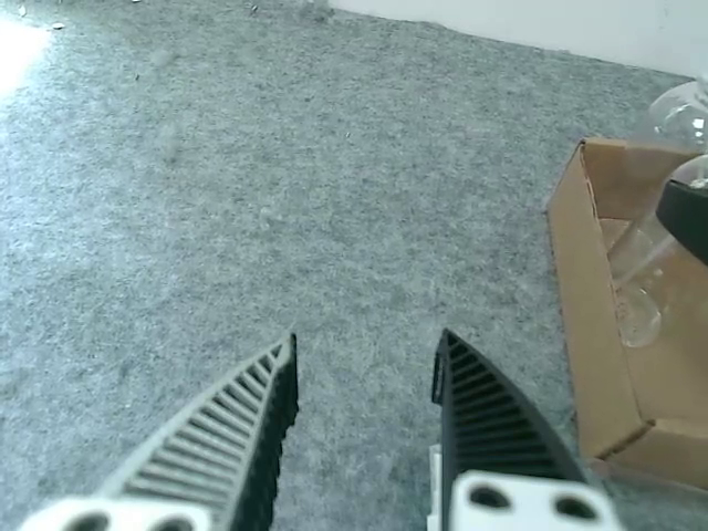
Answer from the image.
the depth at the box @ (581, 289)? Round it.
23 centimetres
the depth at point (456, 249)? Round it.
27 centimetres
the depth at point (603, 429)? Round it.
20 centimetres
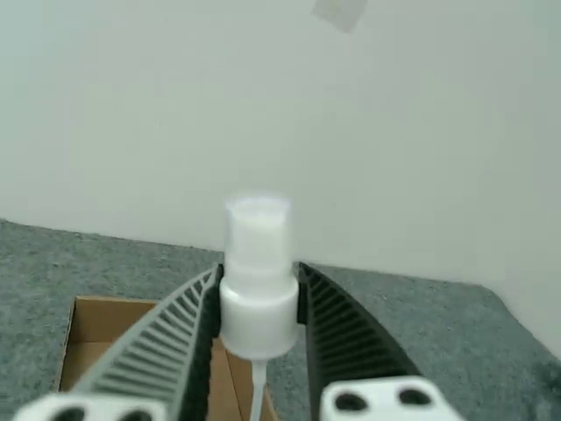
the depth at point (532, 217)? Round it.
69 centimetres
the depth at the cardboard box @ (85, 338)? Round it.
35 centimetres
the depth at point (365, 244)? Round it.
63 centimetres
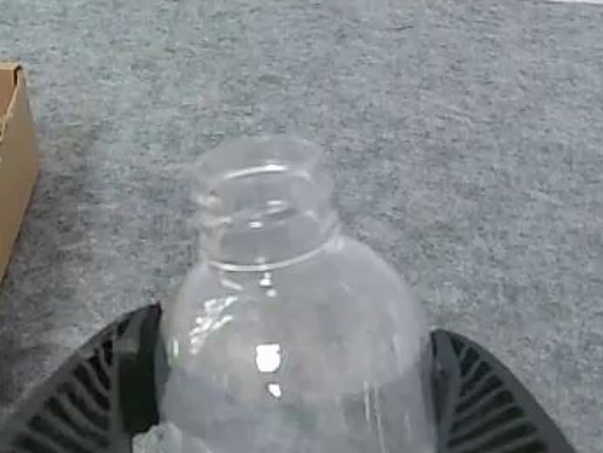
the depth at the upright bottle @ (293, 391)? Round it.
12 centimetres
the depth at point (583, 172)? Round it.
36 centimetres
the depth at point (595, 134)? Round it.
38 centimetres
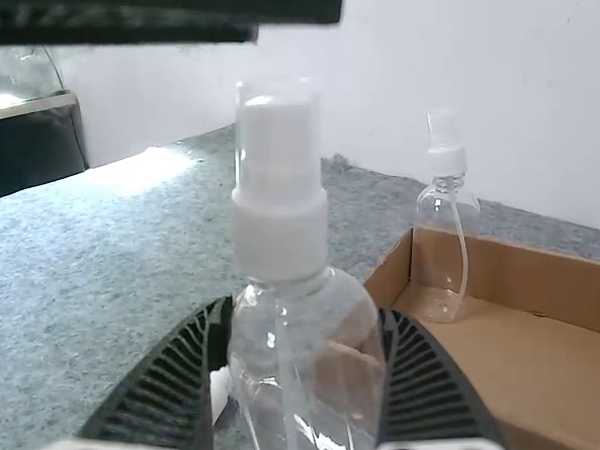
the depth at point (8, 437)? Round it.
26 centimetres
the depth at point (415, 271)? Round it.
34 centimetres
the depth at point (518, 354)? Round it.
28 centimetres
